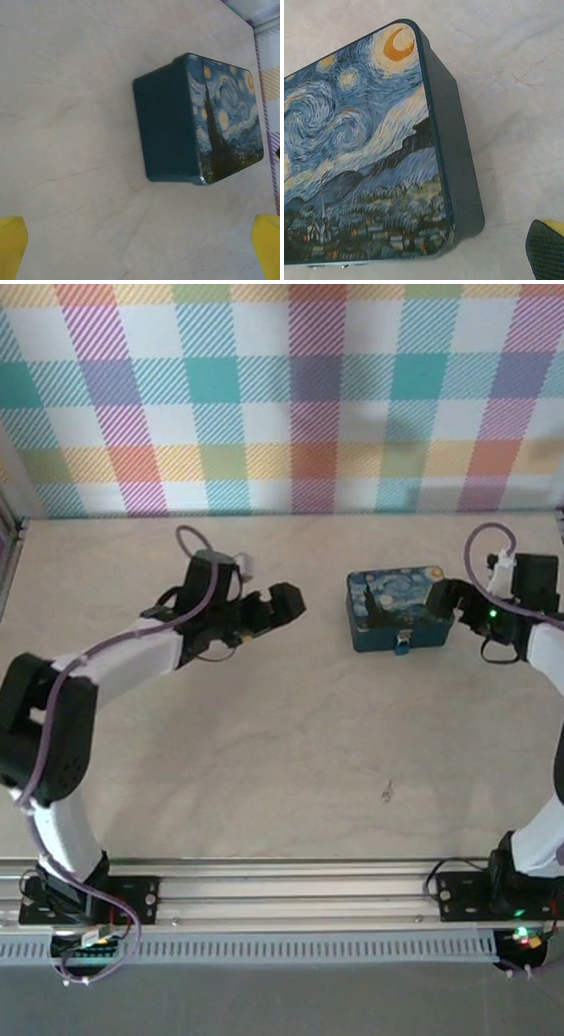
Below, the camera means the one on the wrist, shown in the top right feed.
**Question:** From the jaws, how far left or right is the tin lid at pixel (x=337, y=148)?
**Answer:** 3.2 centimetres left

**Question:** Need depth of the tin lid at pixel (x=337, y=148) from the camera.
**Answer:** 15.9 centimetres

